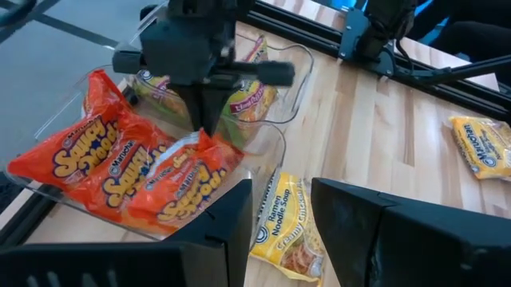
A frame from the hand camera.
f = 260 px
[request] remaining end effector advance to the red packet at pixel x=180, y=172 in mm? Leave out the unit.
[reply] 153
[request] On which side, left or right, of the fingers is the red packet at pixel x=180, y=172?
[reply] left
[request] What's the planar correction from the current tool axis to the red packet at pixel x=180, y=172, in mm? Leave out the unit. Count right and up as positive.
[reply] [-94, -66]
